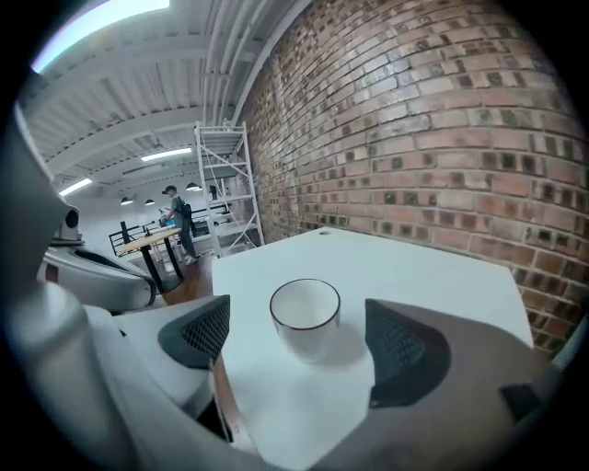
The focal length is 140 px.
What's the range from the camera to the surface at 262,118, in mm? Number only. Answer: 1099
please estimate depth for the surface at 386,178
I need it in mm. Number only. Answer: 439
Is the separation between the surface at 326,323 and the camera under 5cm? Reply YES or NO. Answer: NO.
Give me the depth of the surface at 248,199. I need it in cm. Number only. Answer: 211.1
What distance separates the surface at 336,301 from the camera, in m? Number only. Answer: 0.143
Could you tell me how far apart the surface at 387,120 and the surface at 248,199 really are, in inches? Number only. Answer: 81.7
